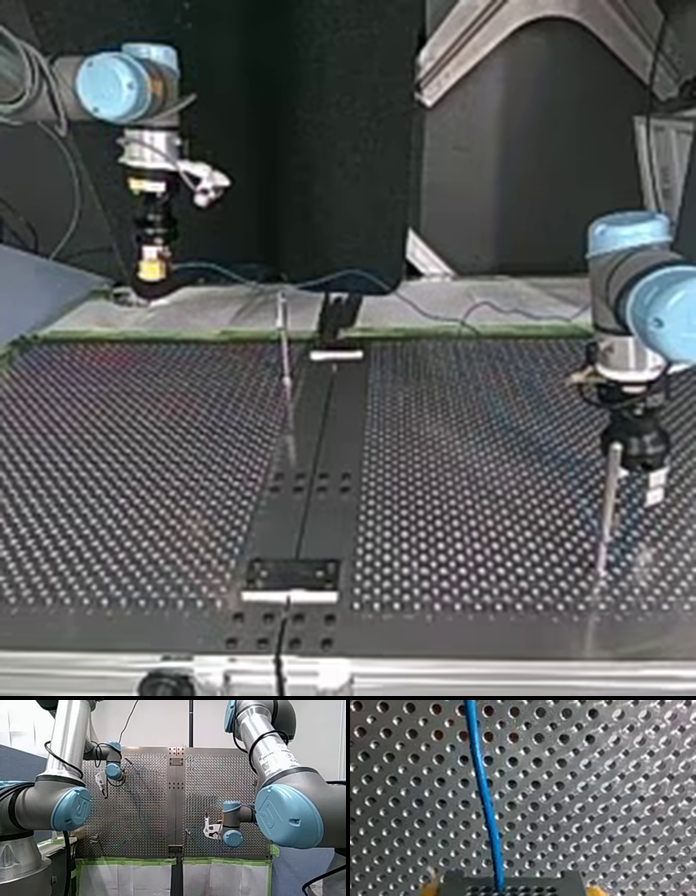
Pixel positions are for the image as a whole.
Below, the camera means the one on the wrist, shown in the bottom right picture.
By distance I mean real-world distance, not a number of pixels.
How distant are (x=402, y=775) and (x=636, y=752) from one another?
0.629 feet

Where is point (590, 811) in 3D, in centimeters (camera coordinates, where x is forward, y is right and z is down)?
(38.0, 5.8, 1.2)

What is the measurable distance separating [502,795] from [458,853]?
7.1 centimetres

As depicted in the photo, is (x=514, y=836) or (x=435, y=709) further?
(x=514, y=836)

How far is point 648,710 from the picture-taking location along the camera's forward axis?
1.134ft

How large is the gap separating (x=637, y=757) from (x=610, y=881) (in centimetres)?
12.4

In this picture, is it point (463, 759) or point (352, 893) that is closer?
point (463, 759)

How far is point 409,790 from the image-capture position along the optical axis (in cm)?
36.6

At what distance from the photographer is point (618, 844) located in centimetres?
39.5

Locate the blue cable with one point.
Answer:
(484, 788)

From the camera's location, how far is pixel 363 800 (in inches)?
14.50

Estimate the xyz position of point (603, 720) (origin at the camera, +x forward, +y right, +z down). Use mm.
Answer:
(347, 62, -59)

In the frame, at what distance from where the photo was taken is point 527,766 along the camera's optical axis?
36.1cm

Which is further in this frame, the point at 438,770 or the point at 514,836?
the point at 514,836

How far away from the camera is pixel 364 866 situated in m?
0.40

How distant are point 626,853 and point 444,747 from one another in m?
0.19

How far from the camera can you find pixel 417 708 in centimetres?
33.7

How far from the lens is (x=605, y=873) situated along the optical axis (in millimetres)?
411
